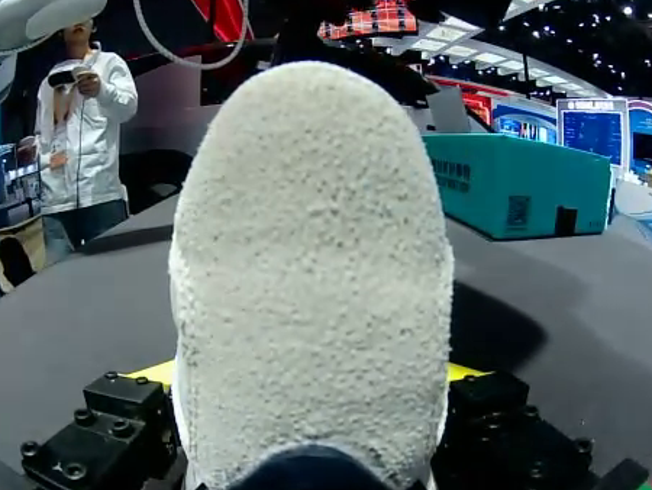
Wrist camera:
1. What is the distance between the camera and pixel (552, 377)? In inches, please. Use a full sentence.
Seen from the camera, pixel (552, 377) lies at a depth of 5.2 inches.
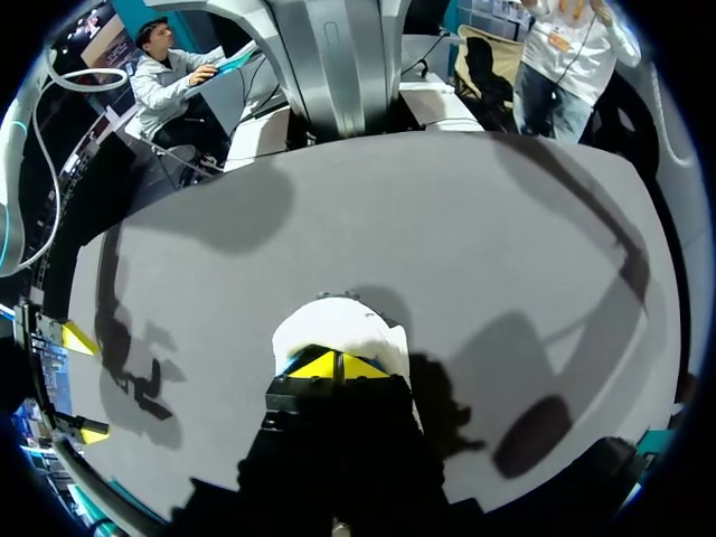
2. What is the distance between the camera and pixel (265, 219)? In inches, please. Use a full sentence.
Seen from the camera, pixel (265, 219) lies at a depth of 10.3 inches.
